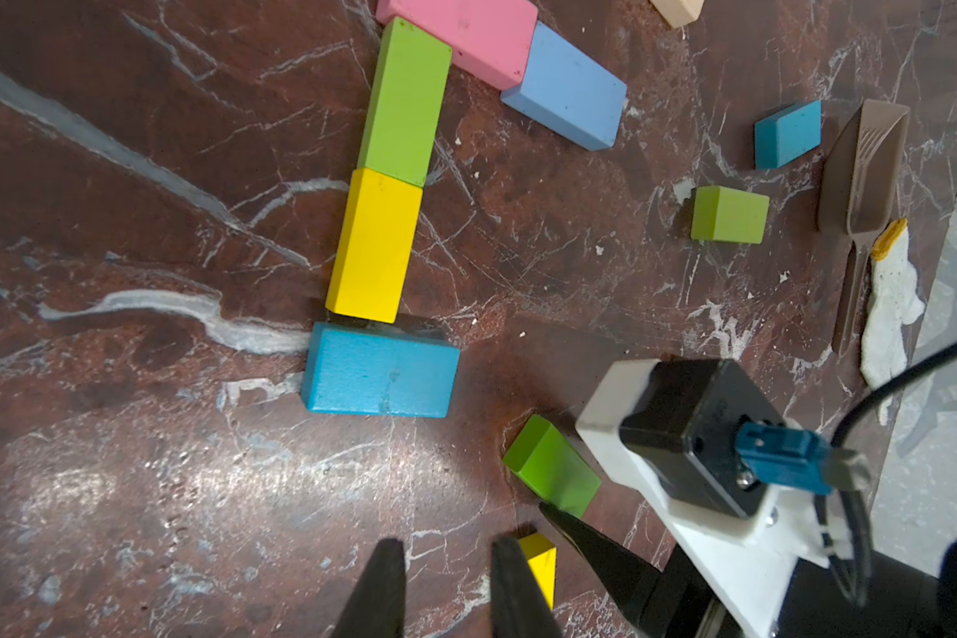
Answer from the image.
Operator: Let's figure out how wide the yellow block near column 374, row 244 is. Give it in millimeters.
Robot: 27 mm.
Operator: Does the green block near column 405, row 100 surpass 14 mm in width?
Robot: Yes.
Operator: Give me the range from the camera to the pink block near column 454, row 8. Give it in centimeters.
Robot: 15.8 cm.
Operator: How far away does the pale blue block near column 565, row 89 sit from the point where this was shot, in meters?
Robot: 0.189 m.
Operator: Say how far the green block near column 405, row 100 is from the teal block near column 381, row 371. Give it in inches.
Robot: 3.7 in.
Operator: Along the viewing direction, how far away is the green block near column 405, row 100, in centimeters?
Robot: 15.6 cm.
